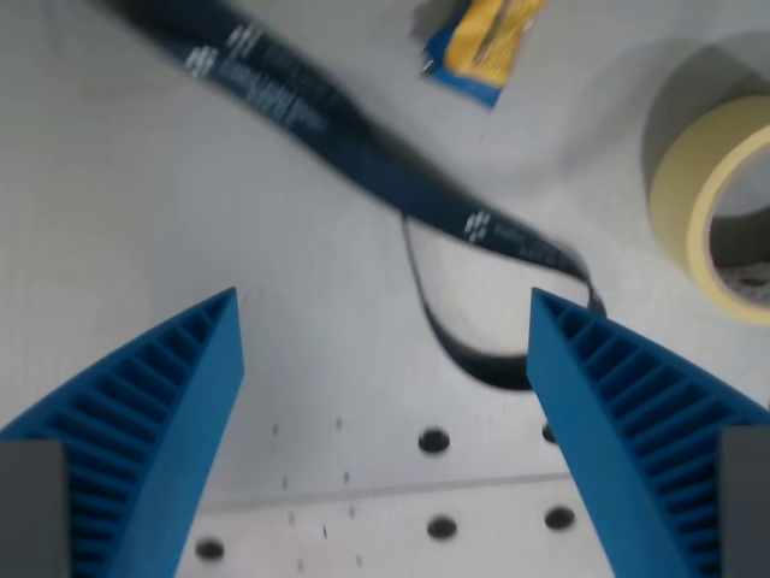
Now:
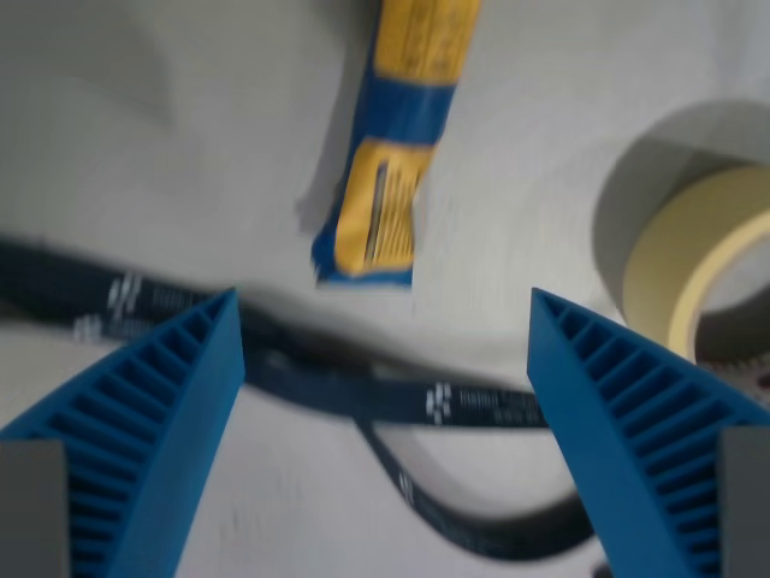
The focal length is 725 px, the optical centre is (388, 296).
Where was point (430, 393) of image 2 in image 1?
[472, 216]
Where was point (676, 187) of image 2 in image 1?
[726, 98]
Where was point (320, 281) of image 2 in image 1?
[425, 72]
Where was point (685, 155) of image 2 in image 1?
[741, 73]
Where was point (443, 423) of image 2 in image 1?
[475, 242]
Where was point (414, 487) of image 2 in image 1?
[424, 302]
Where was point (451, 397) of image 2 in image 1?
[488, 225]
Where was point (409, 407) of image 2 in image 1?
[451, 221]
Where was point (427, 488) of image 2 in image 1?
[435, 308]
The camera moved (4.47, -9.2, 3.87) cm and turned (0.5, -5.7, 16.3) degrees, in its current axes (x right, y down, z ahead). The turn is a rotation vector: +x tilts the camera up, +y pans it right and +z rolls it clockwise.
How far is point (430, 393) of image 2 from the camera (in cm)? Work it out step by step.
Same point in image 1: (472, 216)
Lens distortion: small
With the camera's turn undone = (472, 216) rotated by (-0.5, 5.7, -16.3) degrees = (520, 190)
Shift in y = 190 - 393 = -203 px
Pixels from centre = 190 - 296 = -106 px
Depth = (focal length × move down - pixels from centre × move ahead) / shift = (725 × (-9.2) - (-106) × 3.87) / (-203) = (-6670 - (-410.22)) / (-203) = -6259.78 / (-203) = 30.8 cm
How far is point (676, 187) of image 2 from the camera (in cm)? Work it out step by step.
Same point in image 1: (726, 98)
Lens distortion: small
With the camera's turn undone = (726, 98) rotated by (-0.5, 5.7, -16.3) degrees = (743, -6)
Shift in y = -6 - 187 = -193 px
Pixels from centre = -6 - 296 = -302 px
Depth = (focal length × move down - pixels from centre × move ahead) / shift = (725 × (-9.2) - (-302) × 3.87) / (-193) = (-6670 - (-1168.74)) / (-193) = -5501.26 / (-193) = 28.5 cm
